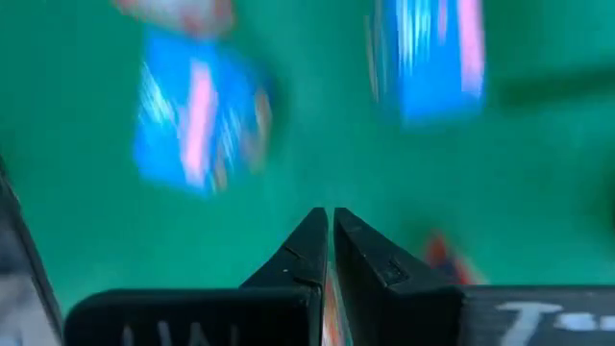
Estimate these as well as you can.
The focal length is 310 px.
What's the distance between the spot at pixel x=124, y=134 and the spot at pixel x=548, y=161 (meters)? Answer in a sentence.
The 3D distance between the spot at pixel x=124, y=134 and the spot at pixel x=548, y=161 comes to 0.378 m.
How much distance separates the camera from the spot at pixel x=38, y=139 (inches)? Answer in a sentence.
The spot at pixel x=38, y=139 lies at roughly 12.5 in from the camera.
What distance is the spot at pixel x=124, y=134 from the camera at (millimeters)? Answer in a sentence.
The estimated depth of the spot at pixel x=124, y=134 from the camera is 302 mm.
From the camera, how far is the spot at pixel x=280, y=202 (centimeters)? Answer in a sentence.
In this image, the depth of the spot at pixel x=280, y=202 is roughly 29.1 cm.
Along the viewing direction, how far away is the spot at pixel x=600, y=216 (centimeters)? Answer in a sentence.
The range from the camera to the spot at pixel x=600, y=216 is 25.4 cm.
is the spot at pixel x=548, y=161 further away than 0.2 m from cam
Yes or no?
yes
